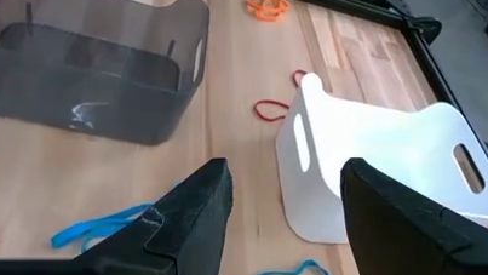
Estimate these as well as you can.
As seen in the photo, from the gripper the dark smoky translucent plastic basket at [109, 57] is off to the left.
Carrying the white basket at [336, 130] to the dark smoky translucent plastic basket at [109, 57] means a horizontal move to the left in the frame.
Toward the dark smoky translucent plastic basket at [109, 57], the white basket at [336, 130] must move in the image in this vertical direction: up.
